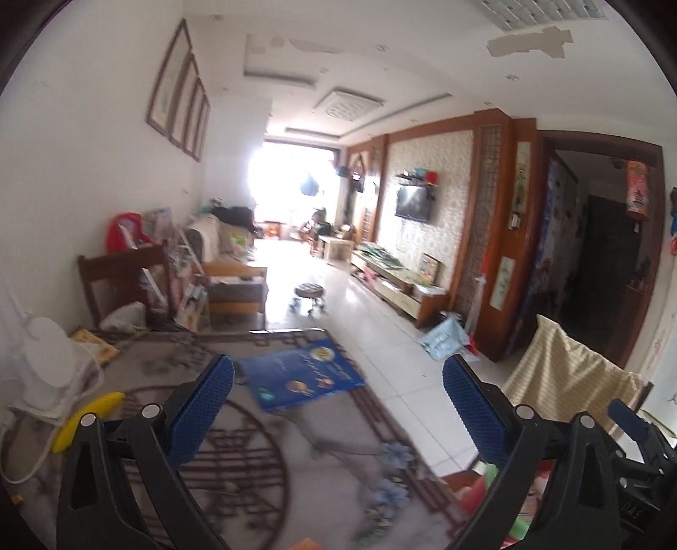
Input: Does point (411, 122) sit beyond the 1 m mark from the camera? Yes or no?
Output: yes
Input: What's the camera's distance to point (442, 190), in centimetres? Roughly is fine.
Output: I'd estimate 273 cm.
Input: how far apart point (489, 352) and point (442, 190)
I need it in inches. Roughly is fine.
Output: That's roughly 74 in.
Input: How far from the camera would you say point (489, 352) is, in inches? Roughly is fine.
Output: 83 in, roughly.
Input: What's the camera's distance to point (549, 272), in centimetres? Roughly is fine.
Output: About 208 cm.
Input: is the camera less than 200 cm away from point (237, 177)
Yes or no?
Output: no
